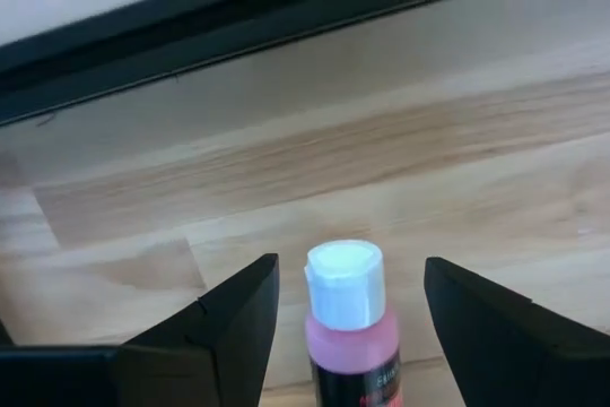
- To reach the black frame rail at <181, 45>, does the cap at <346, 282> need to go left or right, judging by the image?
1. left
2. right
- 1. left
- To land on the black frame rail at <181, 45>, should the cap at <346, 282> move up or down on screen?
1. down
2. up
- 2. up
